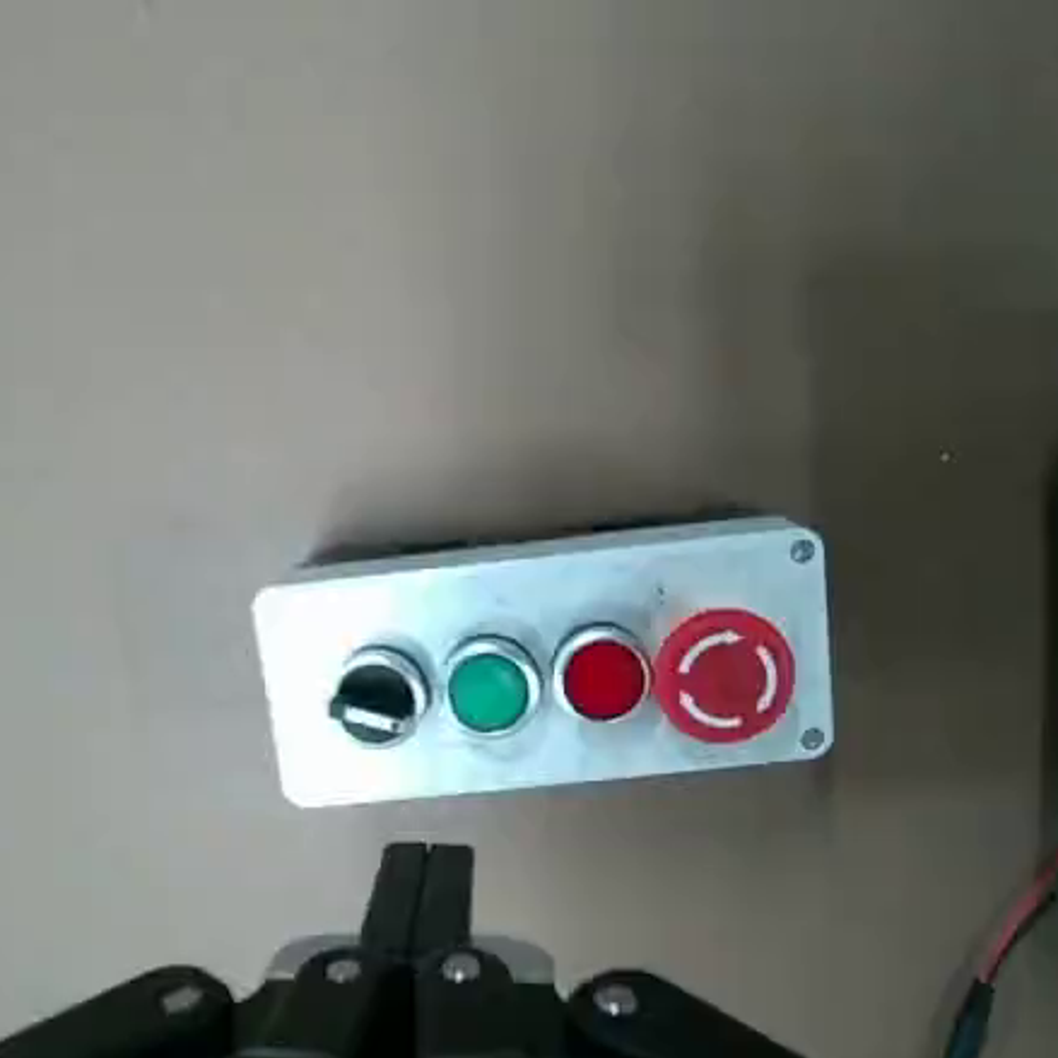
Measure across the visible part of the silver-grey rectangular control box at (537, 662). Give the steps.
Real size ≈ 16.9 cm
Endpoints: (265, 693), (828, 631)
Size in pixels = √((828 - 265)² + (693 - 631)²) = 566 px
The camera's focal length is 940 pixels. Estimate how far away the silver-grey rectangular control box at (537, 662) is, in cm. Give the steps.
Distance = focal length × real size / size in pixels = 940 × 16.9 / 566 = 28.1 cm
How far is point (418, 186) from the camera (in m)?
0.320
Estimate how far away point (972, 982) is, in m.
0.364
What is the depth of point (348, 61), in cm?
31.4
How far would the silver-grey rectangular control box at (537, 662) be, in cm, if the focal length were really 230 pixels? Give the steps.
Distance = focal length × real size / size in pixels = 230 × 16.9 / 566 = 6.9 cm
